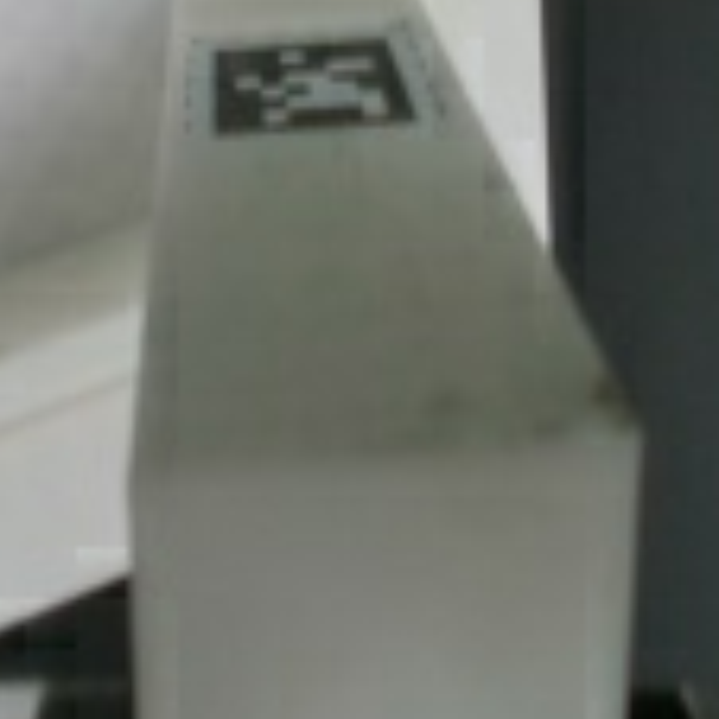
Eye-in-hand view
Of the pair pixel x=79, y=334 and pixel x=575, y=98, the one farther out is pixel x=575, y=98.
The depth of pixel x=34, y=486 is 174 millimetres.
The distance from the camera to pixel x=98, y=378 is 172 millimetres.
